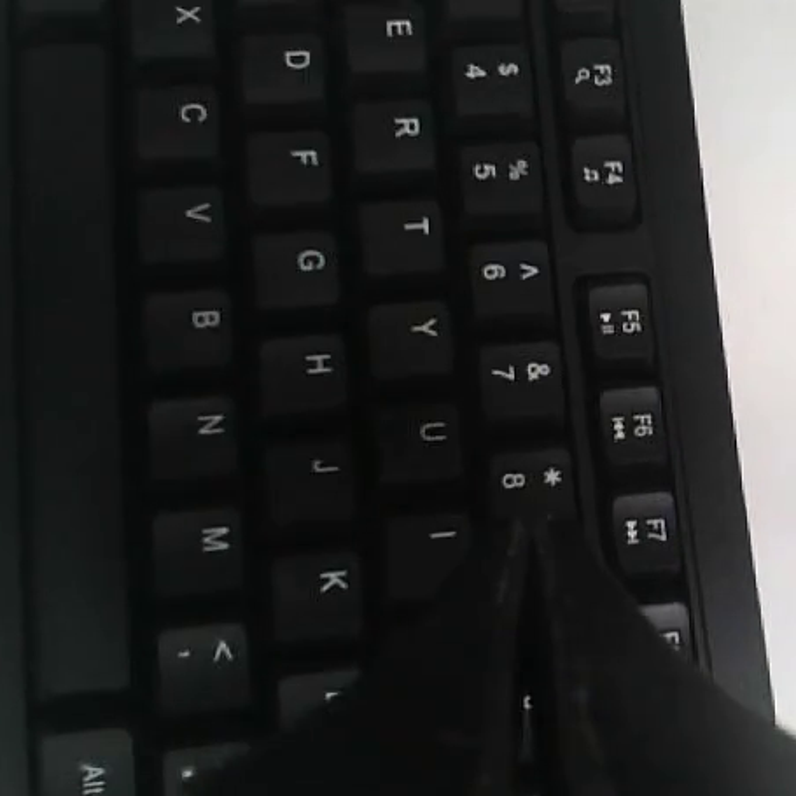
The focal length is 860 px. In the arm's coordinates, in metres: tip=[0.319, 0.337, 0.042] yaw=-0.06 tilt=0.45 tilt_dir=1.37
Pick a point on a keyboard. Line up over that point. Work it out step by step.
Keyboard: at (357, 289)
Where the gripper would land: (512, 593)
Error right in the image ~ -0.028 m
Error up in the image ~ 0.053 m
Image right, in the arm's axes = (cos(yaw), sin(yaw)) = (cos(-0.06), sin(-0.06)) = (0.998, -0.060)
Image up, in the arm's axes = (-sin(yaw), cos(yaw)) = (0.060, 0.998)
Move = error right * image right + error up * image up = -0.028 * (0.998, -0.060) + 0.053 * (0.060, 0.998) = (-0.025, 0.055) m
Goal = tip + move = (0.319, 0.337) + (-0.025, 0.055) = (0.294, 0.392) m
Length of the move = sqrt((-0.025)**2 + 0.055**2) = 0.060 m
Lined up before moving (within 0.02 m)? 0.060 >= 0.02, so no
